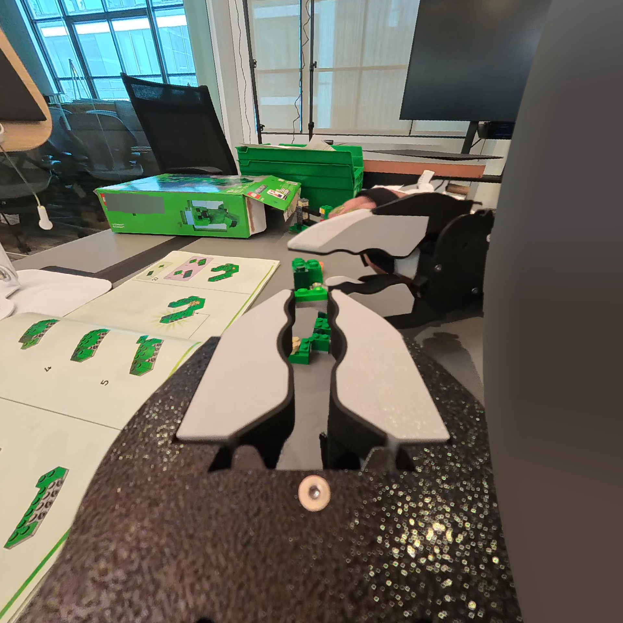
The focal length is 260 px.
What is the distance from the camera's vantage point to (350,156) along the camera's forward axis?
0.568 m

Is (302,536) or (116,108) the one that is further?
(116,108)

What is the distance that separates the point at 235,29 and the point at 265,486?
491.3 centimetres

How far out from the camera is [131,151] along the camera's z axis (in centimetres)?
291.1

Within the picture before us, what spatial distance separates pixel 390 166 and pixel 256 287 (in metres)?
0.667

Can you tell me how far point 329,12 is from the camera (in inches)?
122.36

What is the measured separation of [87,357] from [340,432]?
0.710 ft

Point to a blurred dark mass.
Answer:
(556, 303)

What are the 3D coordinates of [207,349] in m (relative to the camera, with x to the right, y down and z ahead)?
(-0.035, 0.013, 0.089)

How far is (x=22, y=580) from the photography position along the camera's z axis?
0.116m

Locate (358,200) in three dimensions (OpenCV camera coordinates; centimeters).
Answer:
(3.6, -8.4, 19.8)

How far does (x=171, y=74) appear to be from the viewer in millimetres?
3867

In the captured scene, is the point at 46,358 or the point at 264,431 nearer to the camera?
the point at 264,431

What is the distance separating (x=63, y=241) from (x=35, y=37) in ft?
14.339

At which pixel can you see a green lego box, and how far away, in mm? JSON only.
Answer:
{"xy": [189, 209], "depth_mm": 453}

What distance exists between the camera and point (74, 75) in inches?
161.32

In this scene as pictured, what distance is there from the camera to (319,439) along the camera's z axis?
17.3 cm

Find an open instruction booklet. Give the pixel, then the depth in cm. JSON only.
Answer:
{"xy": [135, 320], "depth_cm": 26.9}

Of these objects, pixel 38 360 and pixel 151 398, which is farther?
pixel 38 360

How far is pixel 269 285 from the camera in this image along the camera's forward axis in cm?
34.3

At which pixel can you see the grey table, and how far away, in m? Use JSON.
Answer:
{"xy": [462, 354], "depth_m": 0.242}
